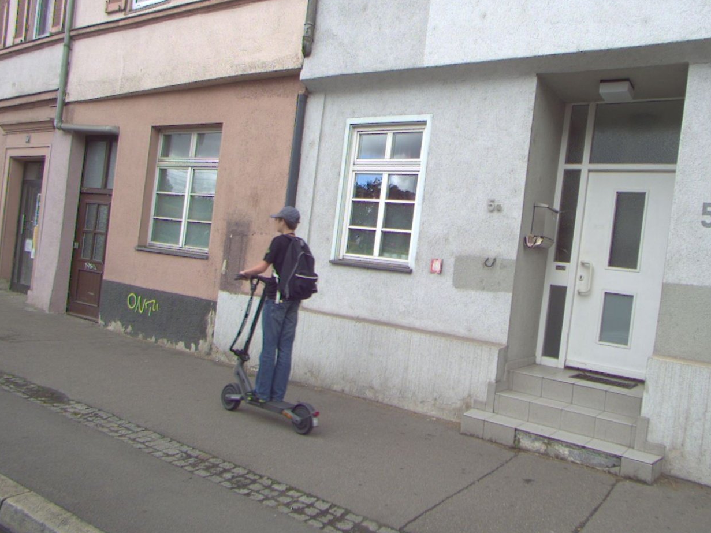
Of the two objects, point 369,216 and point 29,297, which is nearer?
point 369,216

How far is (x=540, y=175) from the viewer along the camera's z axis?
574cm

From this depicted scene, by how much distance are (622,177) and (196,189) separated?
5.89 metres

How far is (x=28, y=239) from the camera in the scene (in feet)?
39.8

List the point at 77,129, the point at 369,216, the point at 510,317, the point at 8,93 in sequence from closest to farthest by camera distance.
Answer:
the point at 510,317 → the point at 369,216 → the point at 77,129 → the point at 8,93

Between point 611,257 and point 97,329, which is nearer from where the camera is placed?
point 611,257

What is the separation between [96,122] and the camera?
10.0 metres

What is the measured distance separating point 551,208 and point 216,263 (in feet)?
15.0

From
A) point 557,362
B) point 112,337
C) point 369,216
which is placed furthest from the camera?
point 112,337

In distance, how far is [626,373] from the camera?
5.59m

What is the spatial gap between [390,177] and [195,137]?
3.57 metres

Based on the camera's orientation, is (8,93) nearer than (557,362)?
No

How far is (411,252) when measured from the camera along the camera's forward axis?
20.9 feet

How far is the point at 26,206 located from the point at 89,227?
2.47 meters

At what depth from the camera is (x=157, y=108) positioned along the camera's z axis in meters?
9.09

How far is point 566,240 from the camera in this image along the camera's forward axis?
7246mm

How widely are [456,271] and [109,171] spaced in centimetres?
687

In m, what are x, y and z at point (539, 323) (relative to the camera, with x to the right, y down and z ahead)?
(2.04, 0.60, 6.09)

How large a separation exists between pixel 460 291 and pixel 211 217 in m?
4.18

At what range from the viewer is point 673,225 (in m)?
4.73

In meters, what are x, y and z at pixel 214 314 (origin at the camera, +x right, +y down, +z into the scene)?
(-1.88, 0.63, 7.99)

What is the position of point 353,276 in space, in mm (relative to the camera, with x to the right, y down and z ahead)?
(-4, 112, 6748)

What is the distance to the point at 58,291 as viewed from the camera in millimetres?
10444
